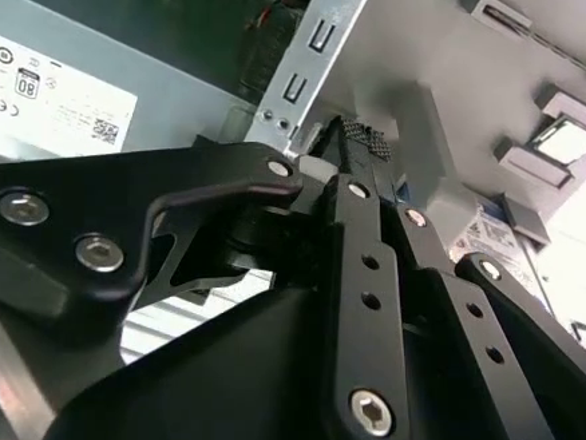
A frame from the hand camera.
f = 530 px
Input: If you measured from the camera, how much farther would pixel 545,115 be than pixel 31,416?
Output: 292 mm
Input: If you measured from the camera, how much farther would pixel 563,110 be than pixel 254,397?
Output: 279 mm
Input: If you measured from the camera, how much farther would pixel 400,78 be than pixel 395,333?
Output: 274 mm
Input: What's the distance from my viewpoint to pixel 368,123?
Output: 376 mm
